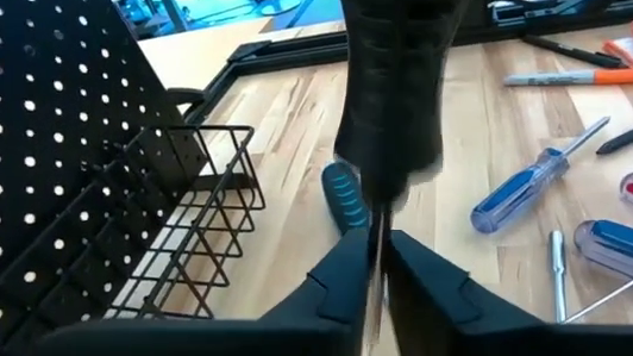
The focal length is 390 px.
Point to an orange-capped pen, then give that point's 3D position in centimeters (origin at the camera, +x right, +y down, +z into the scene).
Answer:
(571, 76), at (26.7, -10.6, 38.4)

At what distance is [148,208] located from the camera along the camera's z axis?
1.117ft

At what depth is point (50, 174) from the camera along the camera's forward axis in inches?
10.45

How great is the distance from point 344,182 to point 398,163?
0.747 ft

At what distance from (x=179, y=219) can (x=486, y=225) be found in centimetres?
26.5

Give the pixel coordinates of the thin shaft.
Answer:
(376, 231)

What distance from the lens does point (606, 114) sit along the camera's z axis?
1.107 ft

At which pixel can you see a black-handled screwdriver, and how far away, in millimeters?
(392, 70), 75 millimeters

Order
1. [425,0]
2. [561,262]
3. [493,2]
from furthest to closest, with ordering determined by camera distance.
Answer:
[493,2] → [561,262] → [425,0]

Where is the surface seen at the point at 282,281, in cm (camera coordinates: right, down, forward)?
(-2.6, 8.0, 30.0)

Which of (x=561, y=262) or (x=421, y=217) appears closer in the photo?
(x=561, y=262)

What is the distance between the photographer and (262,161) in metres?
0.433

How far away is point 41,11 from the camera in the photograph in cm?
26.7

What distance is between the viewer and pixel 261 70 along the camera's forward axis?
0.618m

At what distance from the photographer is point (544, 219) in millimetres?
274

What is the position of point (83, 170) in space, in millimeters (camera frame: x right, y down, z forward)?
(-167, -5, 287)

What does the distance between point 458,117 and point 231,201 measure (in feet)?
0.817

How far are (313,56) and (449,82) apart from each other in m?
0.219

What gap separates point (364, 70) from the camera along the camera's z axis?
7.8cm

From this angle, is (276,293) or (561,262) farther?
(276,293)
